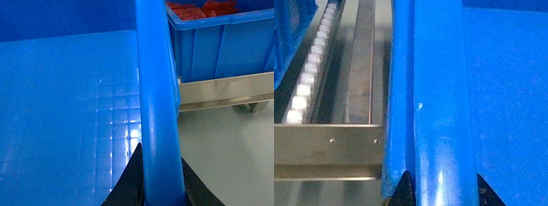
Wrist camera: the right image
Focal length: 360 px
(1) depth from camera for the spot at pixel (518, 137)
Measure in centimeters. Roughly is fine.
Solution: It's about 27 cm away.
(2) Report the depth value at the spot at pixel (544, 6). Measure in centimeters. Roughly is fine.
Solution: Its depth is about 32 cm.
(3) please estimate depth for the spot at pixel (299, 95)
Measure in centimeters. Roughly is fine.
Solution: 55 cm or so.
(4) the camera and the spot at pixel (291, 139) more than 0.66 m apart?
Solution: No
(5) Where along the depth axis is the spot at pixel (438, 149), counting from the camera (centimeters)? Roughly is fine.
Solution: Depth: 9 cm.
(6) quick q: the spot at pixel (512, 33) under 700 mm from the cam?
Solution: Yes
